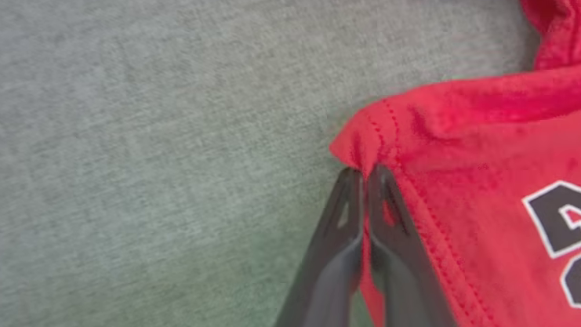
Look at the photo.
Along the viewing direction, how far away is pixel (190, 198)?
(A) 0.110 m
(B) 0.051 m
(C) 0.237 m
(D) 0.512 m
A

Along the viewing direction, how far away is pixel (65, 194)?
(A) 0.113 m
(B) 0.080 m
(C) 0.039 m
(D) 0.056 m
A

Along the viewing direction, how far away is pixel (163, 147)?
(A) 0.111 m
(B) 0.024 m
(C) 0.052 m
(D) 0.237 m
A

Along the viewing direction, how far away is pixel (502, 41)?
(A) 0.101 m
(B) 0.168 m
A

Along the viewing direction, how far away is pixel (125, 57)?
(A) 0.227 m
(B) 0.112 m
B

